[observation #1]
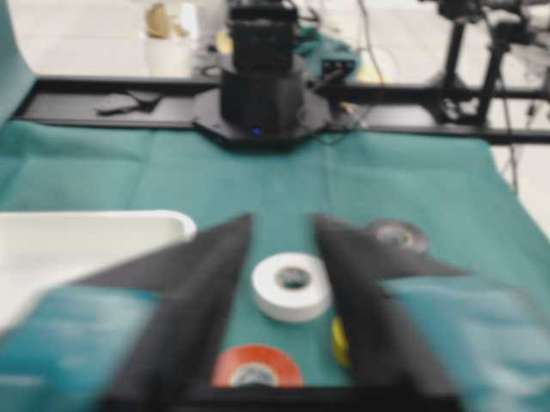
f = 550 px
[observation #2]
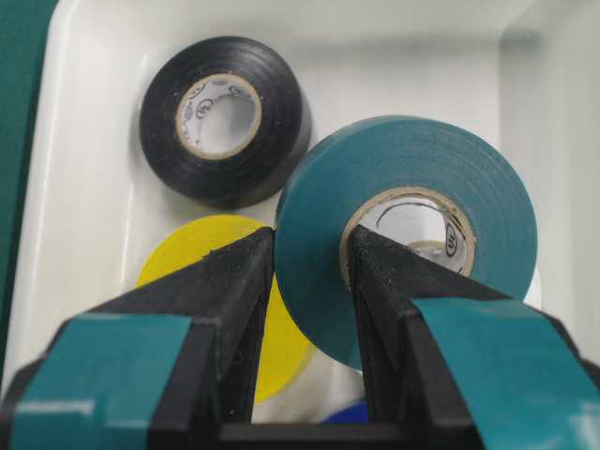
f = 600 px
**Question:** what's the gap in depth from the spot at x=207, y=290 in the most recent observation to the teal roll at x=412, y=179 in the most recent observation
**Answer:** 30 mm more distance.

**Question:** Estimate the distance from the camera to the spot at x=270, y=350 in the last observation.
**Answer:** About 223 mm from the camera.

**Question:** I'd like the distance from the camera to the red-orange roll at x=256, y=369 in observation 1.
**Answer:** Roughly 436 mm.

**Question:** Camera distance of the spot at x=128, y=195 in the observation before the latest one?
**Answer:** Estimated at 686 mm.

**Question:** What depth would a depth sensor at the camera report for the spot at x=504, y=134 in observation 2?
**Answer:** 241 mm or so.

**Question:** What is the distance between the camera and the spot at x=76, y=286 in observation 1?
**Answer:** Maybe 99 mm.

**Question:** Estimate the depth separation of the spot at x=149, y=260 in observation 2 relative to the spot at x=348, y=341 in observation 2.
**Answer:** by 93 mm

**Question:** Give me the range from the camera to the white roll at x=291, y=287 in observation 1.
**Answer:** The camera is 537 mm from the white roll at x=291, y=287 in observation 1.

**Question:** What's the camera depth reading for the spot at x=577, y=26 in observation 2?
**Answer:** Depth: 220 mm.

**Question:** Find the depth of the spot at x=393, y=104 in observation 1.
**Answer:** Roughly 951 mm from the viewpoint.

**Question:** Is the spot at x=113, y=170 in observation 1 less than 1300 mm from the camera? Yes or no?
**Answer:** Yes.

